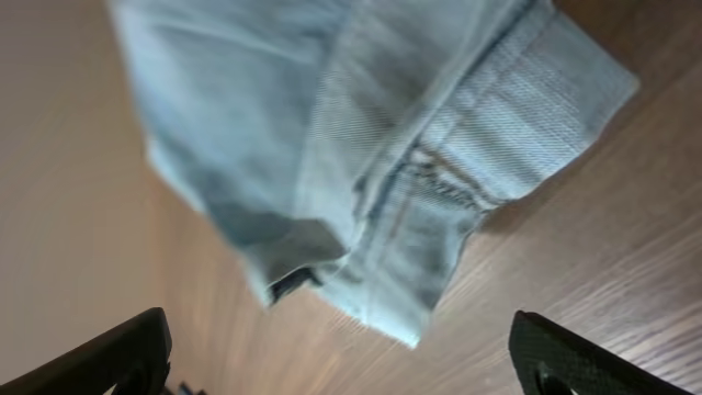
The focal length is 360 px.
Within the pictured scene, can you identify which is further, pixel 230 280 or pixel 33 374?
pixel 230 280

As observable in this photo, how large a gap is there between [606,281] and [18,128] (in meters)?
0.512

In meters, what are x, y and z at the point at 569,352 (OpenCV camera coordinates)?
(0.045, 0.032, 0.072)

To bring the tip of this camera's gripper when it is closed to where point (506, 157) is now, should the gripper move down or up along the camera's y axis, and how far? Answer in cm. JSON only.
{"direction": "up", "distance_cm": 4.7}

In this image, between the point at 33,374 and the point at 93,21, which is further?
the point at 93,21

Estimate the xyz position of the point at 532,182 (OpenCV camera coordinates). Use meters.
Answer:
(0.055, -0.004, 0.106)

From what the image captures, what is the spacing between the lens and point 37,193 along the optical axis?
412 mm

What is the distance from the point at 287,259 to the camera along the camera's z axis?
16.8 centimetres

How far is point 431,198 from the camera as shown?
127mm

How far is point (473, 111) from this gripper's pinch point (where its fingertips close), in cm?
7.3

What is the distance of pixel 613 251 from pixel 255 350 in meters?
0.449

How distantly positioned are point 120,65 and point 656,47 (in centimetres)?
46.8

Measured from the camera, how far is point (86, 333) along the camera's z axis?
2.062 feet

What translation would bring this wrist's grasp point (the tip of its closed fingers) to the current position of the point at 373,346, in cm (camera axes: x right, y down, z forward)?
(2.4, 10.3, 23.1)

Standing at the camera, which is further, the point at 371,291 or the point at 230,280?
the point at 230,280

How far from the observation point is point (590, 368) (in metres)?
0.067

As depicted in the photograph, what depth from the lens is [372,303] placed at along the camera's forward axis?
172 millimetres

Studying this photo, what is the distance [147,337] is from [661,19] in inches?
8.10

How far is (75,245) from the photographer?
1.629ft

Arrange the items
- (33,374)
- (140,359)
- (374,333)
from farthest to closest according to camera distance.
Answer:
1. (374,333)
2. (140,359)
3. (33,374)

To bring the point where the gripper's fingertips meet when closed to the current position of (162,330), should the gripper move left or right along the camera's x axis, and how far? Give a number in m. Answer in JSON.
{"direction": "left", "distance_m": 0.048}

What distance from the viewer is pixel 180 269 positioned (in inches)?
21.43

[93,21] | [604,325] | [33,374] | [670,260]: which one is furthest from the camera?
[93,21]

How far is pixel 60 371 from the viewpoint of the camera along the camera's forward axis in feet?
0.197

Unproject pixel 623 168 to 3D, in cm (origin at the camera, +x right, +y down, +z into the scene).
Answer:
(12.8, -1.3, 16.3)

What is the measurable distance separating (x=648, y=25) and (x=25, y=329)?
749 mm

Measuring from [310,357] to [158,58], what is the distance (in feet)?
1.095
